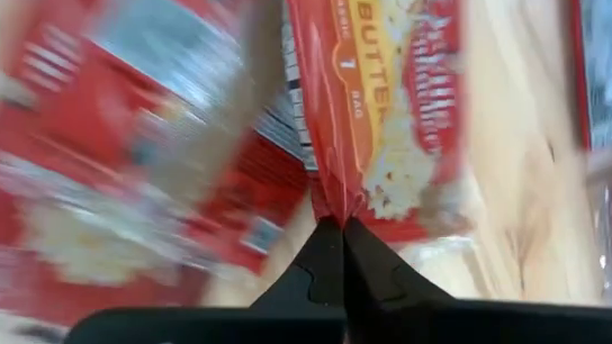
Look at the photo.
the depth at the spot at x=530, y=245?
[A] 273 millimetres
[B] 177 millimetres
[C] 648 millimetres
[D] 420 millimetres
[B]
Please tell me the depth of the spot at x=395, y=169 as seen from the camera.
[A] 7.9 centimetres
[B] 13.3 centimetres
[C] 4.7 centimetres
[B]
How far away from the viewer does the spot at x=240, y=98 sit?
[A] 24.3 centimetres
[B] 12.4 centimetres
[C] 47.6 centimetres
[B]
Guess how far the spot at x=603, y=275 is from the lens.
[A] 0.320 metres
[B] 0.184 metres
[B]
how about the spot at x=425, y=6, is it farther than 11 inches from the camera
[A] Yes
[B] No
[B]
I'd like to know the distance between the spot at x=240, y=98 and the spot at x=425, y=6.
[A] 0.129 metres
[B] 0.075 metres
[B]
